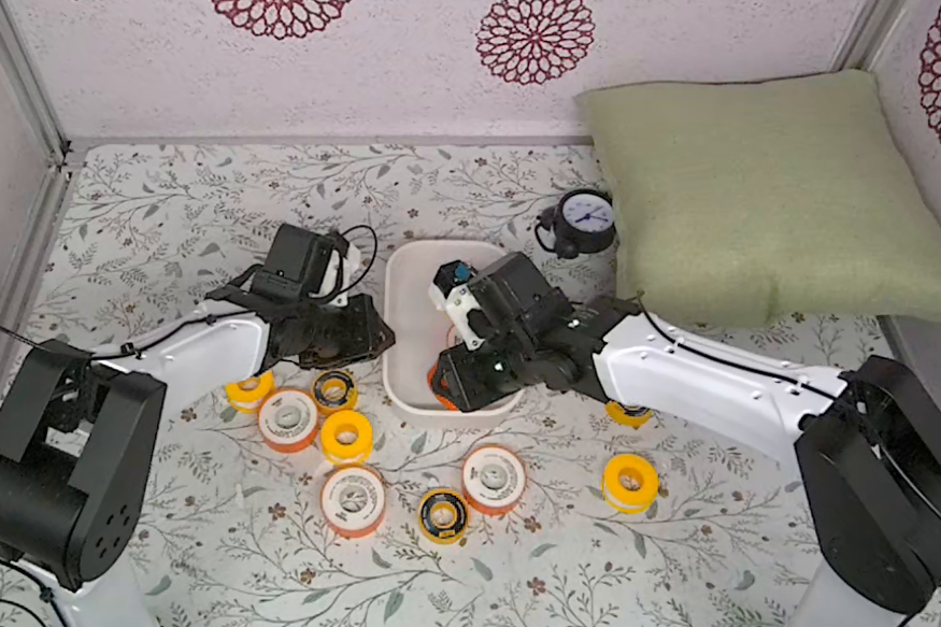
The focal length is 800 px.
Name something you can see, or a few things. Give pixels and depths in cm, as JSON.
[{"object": "black yellow small tape roll", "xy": [337, 392], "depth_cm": 96.6}, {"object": "green square pillow", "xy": [737, 199], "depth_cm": 98.4}, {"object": "black round alarm clock", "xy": [584, 221], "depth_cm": 111.3}, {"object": "yellow tape roll", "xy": [629, 484], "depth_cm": 89.8}, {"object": "yellow tape roll", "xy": [359, 452], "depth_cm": 91.1}]
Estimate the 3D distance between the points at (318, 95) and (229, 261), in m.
0.30
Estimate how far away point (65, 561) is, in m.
0.48
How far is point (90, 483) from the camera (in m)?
0.48
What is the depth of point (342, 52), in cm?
115.9
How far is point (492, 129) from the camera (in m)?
1.28
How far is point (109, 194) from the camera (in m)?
1.18
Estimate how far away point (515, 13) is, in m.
1.13
